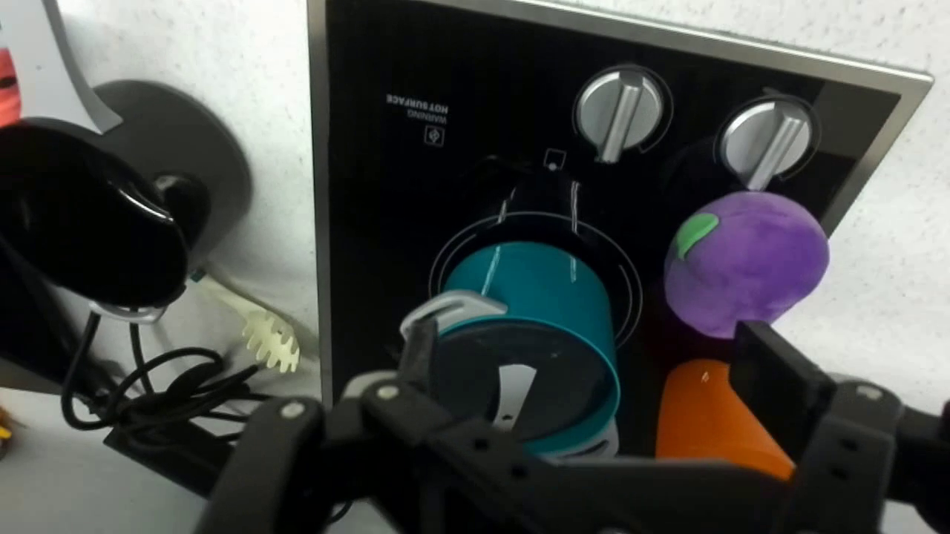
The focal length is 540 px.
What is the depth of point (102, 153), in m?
0.25
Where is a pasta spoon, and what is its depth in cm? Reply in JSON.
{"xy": [267, 334], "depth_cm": 41.3}
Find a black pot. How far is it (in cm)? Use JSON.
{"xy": [82, 215], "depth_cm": 27.7}
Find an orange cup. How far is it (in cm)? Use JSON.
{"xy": [712, 415], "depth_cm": 33.1}
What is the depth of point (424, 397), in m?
0.12
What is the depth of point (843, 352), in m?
0.36
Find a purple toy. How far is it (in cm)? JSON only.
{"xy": [747, 259], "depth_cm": 25.6}
